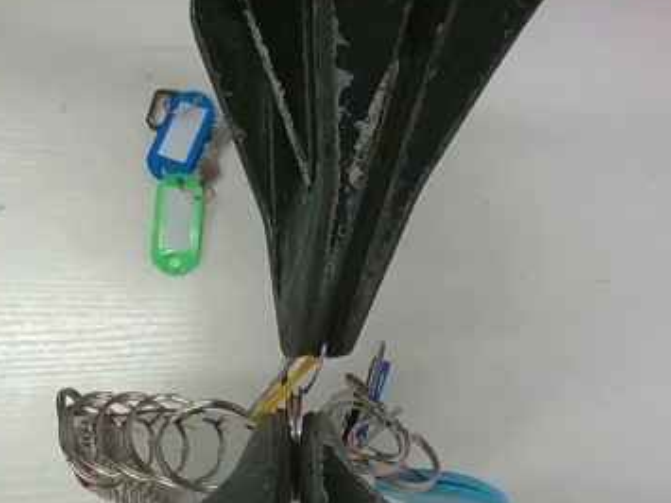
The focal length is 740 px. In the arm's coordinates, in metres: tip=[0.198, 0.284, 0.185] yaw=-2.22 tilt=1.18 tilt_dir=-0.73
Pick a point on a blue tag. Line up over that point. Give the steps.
Blue tag: at (180, 142)
Where the gripper would land: (226, 496)
Gap right in the image ≈ -0.028 m
Gap up in the image ≈ 0.164 m
Image right, in the arm's axes = (cos(yaw), sin(yaw)) = (cos(-2.22), sin(-2.22)) = (-0.605, -0.797)
Image up, in the arm's axes = (-sin(yaw), cos(yaw)) = (0.797, -0.605)
Move = gap right × image right + gap up × image up = -0.028 × (-0.605, -0.797) + 0.164 × (0.797, -0.605) = (0.148, -0.077) m
Target = tip + move = (0.198, 0.284) + (0.148, -0.077) = (0.346, 0.207) m
Distance to move = √(0.148² + (-0.077)²) = 0.167 m
Already lined up (within 0.02 m)? 0.167 ≥ 0.02, so no
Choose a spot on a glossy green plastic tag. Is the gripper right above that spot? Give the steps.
Glossy green plastic tag: at (176, 254)
Where the gripper would land: (226, 496)
Gap right in the image ≈ -0.027 m
Gap up in the image ≈ 0.108 m
Image right, in the arm's axes = (cos(yaw), sin(yaw)) = (cos(-2.22), sin(-2.22)) = (-0.605, -0.797)
Image up, in the arm's axes = (-sin(yaw), cos(yaw)) = (0.797, -0.605)
Move = gap right × image right + gap up × image up = -0.027 × (-0.605, -0.797) + 0.108 × (0.797, -0.605) = (0.102, -0.044) m
Target = tip + move = (0.198, 0.284) + (0.102, -0.044) = (0.300, 0.240) m
Distance to move = √(0.102² + (-0.044)²) = 0.111 m
Lined up (within 0.02 m)? 0.111 ≥ 0.02, so no
